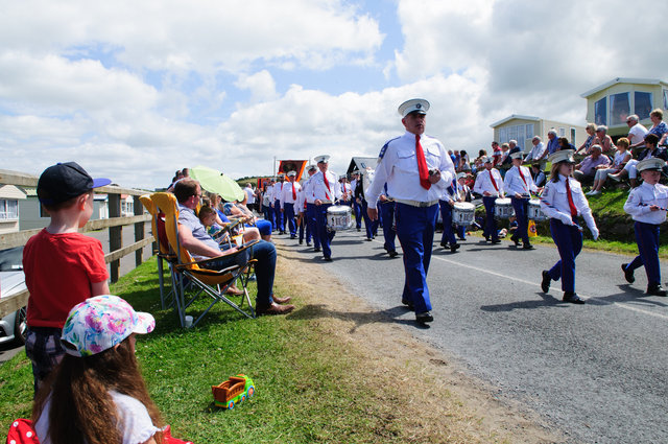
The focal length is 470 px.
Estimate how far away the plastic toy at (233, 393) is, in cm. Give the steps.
Edge pixels: (213, 401), (253, 381)
True size ≈ 32.0 cm
Apparent size = sqrt((253 - 213)^2 + (401 - 381)^2) = 45 px
Depth = focal length * true size / apparent size = 470 * 32.0 / 45 = 334.2 cm
